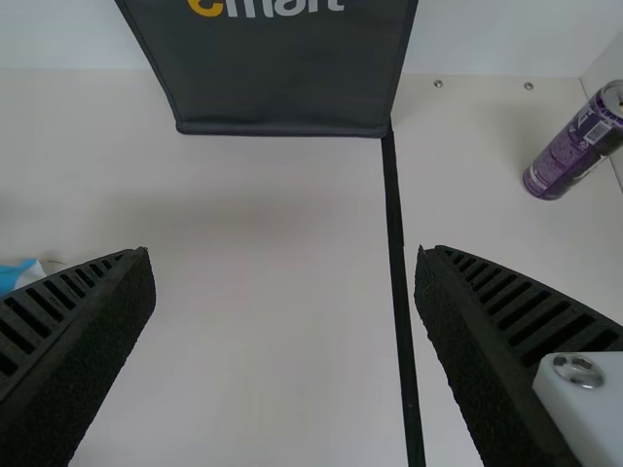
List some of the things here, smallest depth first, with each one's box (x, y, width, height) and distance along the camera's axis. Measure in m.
1. purple can: [523, 80, 100, 120], 0.391 m
2. blue and white packet: [0, 259, 47, 37], 0.442 m
3. black emart bag: [116, 0, 301, 137], 0.446 m

